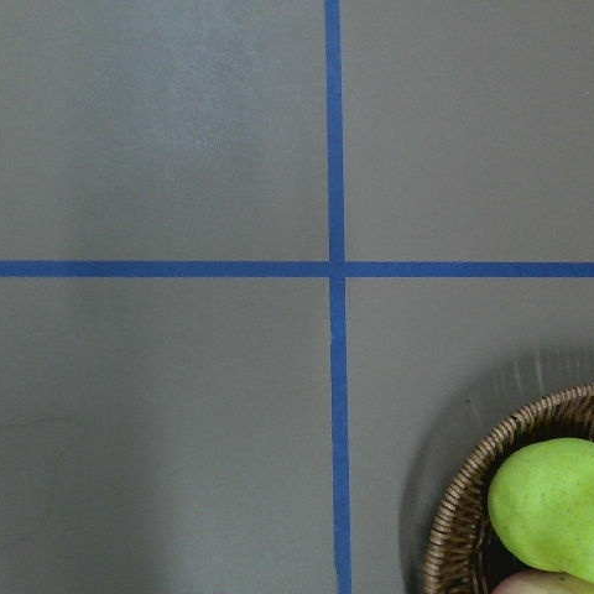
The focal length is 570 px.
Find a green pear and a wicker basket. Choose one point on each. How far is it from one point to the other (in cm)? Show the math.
Green pear: at (564, 500), depth ≈ 28.0 cm
Wicker basket: at (468, 562), depth ≈ 33.1 cm
Difference in the image plane ≈ 6.1 cm
Depth difference = 33.1 − 28.0 = 5.1 cm
Straight-line distance = √(difference in the image plane² + depth difference²) = √(6.1² + 5.1²) = 8.0 cm
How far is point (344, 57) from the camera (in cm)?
36.4
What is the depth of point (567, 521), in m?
0.28
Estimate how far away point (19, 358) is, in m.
0.34
